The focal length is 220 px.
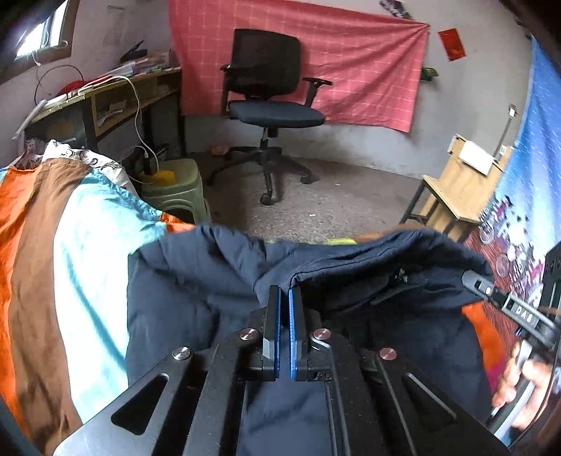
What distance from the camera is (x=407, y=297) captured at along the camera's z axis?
0.554 ft

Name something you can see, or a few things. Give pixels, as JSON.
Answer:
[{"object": "striped bed cover", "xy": [70, 246]}]

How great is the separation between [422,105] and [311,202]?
1437 millimetres

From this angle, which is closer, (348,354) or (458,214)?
(348,354)

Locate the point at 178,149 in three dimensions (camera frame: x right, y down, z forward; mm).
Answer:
(-802, -678, 1440)

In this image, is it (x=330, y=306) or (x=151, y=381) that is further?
(x=330, y=306)

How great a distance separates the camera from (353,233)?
113.8 centimetres

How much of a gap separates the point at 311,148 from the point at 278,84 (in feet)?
2.076

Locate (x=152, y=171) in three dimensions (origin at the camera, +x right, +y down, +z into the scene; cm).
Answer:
(-43.5, -22.2, 61.1)

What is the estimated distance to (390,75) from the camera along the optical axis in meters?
1.172

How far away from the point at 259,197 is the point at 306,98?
2.258ft

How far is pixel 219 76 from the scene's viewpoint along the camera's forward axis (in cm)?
105.7

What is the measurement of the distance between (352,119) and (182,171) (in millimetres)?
1372

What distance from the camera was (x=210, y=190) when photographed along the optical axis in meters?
1.183

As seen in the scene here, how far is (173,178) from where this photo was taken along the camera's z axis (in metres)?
0.644

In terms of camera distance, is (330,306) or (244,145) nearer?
(330,306)

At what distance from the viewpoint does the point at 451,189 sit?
850 millimetres

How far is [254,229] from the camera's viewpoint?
3.360ft
